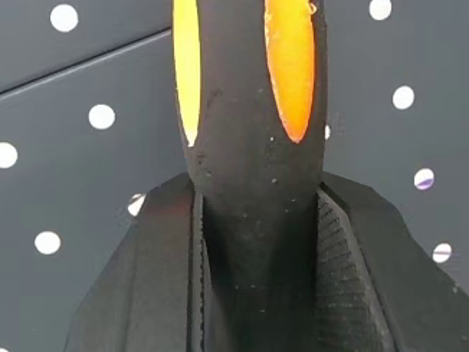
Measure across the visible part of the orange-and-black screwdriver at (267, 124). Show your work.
Actual size ≈ 2.1 cm
Edge pixels: (182, 128), (326, 122)
Apparent size = √((326 − 182)² + (128 − 122)²) = 144 px
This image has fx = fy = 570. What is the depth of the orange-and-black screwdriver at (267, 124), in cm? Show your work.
Distance from the camera = focal length × actual size / apparent size = 570 × 2.1 / 144 = 8.3 cm
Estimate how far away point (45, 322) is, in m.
0.137
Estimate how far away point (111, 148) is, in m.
0.130
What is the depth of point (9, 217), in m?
0.129
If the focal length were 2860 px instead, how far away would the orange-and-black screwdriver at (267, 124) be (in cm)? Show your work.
Distance from the camera = focal length × actual size / apparent size = 2860 × 2.1 / 144 = 41.7 cm
